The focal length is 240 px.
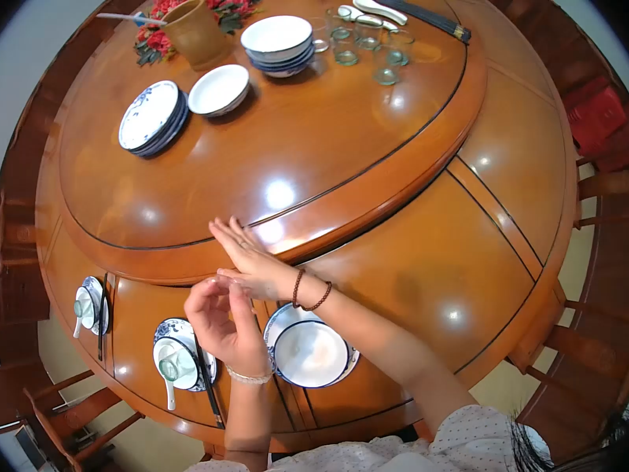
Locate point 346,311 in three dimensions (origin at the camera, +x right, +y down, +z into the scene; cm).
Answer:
(3.6, 8.4, 25.9)

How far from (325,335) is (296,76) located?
457 mm

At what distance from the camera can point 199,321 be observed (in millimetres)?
173

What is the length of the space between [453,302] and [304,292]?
0.908 ft

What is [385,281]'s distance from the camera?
15.21 inches

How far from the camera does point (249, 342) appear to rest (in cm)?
19.1

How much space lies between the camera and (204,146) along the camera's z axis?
1.269ft

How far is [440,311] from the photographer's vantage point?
36.1cm

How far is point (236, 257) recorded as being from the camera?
27.6cm

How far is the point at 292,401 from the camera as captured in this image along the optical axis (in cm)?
37.5

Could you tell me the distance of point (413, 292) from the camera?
14.72 inches

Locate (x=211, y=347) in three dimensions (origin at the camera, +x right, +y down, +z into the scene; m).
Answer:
(-0.089, 0.097, 0.179)

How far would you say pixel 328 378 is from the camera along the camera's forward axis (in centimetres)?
33.3

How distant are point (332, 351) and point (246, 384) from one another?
0.183 meters

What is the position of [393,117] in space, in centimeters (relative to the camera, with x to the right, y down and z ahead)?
(13.0, -19.5, 34.8)
